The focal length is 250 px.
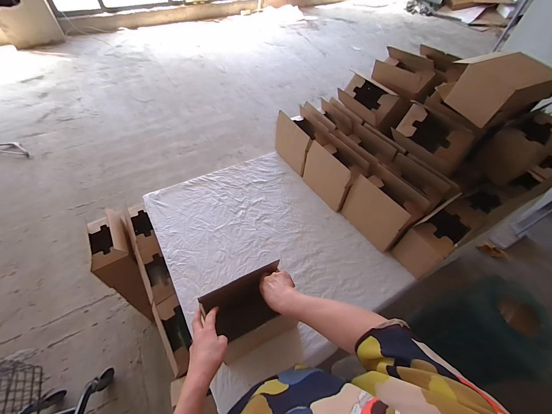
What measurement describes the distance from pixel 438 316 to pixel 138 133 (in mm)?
2680

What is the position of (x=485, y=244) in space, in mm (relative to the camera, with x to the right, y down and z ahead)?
(1398, 252, 1660)

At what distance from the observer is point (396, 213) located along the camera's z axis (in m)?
0.799

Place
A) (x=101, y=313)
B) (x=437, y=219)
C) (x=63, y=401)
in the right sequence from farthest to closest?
(x=101, y=313)
(x=63, y=401)
(x=437, y=219)

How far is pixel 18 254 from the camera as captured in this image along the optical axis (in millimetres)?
1680

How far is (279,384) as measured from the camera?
17.07 inches

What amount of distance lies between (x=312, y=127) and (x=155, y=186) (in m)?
1.445

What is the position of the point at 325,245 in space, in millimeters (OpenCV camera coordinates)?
(189, 145, 943)

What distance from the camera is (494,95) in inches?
29.37

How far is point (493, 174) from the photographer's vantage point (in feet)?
3.006

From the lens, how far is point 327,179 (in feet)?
3.346

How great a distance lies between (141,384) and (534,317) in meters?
1.757

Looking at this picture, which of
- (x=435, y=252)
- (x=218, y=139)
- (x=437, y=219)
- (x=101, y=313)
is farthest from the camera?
(x=218, y=139)

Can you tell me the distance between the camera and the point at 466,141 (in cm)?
79.9

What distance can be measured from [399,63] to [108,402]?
210.3cm

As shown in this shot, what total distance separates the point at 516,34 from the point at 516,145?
145.1 cm

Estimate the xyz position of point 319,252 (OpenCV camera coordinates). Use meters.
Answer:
(0.162, 0.170, 0.921)

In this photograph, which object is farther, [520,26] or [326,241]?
[520,26]

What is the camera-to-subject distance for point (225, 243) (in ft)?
3.033

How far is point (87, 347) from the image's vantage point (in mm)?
1316

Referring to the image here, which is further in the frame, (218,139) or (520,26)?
(218,139)

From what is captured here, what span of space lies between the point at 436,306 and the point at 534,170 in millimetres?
664

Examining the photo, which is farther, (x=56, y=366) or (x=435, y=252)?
(x=56, y=366)
